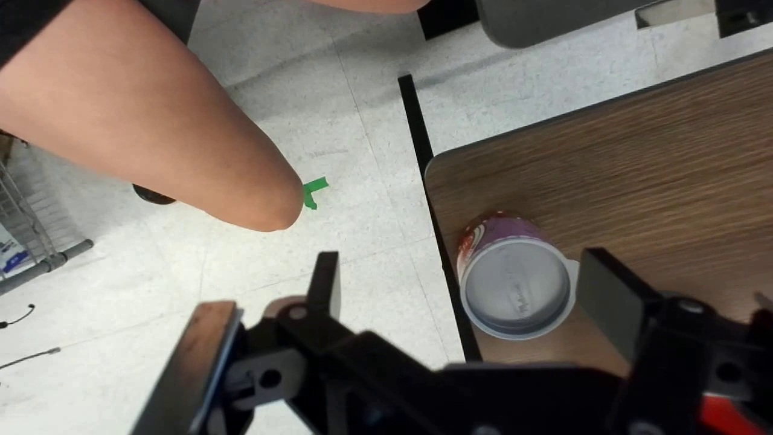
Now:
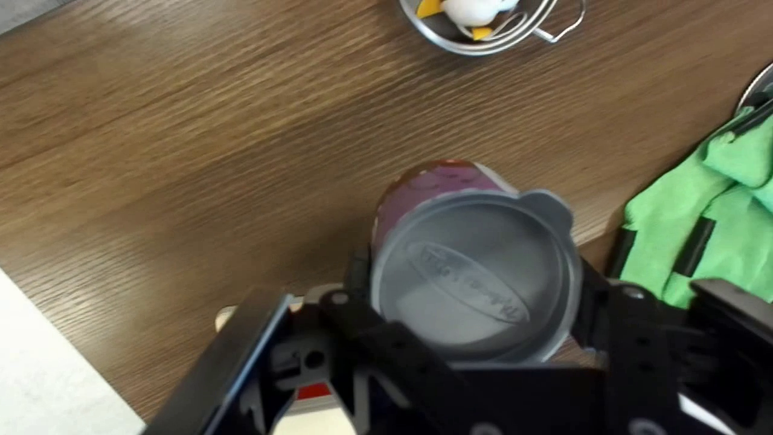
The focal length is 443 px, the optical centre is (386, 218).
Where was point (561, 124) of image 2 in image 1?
out of view
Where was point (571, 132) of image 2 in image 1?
out of view
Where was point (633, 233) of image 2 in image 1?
out of view
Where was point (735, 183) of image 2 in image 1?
out of view
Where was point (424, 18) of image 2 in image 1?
out of view
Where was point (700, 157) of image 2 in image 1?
out of view
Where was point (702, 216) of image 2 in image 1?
out of view
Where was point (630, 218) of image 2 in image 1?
out of view
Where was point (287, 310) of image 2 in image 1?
on the gripper
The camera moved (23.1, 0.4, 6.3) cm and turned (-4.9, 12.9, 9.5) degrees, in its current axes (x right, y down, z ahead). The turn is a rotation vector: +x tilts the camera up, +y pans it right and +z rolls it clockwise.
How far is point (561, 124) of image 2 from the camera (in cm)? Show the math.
In image 1: out of view, so can't triangulate
Depth ≈ 31.5 cm
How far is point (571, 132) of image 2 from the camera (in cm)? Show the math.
In image 1: out of view, so can't triangulate
Depth ≈ 31.9 cm
